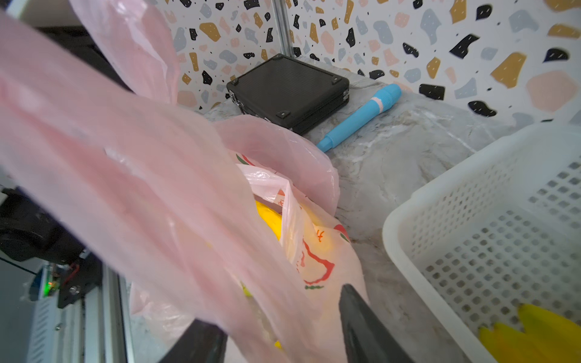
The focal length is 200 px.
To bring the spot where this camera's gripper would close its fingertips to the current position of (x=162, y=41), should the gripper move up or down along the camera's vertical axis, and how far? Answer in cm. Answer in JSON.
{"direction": "up", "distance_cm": 13.1}

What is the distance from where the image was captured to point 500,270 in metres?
0.247

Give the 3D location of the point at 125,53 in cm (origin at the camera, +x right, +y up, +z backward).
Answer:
(-9.6, 7.0, -12.1)

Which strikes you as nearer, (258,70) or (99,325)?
(99,325)

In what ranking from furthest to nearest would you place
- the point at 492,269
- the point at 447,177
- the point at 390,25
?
the point at 390,25 > the point at 492,269 > the point at 447,177

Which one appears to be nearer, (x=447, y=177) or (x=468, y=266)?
(x=447, y=177)

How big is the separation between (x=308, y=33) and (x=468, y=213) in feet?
2.154

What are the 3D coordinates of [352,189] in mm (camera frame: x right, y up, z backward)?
(119, -15, -366)

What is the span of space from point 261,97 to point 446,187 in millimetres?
418

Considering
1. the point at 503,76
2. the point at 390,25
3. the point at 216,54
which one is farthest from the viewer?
the point at 216,54

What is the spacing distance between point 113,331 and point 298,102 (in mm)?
502

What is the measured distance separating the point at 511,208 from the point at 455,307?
160 mm

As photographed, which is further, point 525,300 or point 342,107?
point 342,107

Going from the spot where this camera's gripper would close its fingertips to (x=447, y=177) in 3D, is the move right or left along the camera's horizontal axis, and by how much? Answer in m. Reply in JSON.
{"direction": "right", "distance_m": 0.179}

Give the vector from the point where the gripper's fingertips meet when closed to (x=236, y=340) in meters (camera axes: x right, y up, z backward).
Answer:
(-0.018, -0.003, 0.022)

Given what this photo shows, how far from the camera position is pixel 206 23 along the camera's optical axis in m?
0.607

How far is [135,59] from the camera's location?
0.405 feet

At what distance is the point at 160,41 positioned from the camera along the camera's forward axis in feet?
0.411

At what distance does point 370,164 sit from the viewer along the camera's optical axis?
1.276ft

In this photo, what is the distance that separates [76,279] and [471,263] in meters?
0.630

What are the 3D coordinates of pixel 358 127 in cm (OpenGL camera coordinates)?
(15.3, 10.5, -43.0)

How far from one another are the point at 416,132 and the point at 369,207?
0.641 ft

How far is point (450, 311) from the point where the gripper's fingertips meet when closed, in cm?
15.0

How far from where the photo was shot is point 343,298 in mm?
90

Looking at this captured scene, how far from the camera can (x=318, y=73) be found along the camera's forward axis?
1.675ft

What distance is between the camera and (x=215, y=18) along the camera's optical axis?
2.016 feet

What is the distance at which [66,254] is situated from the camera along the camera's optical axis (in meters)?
0.386
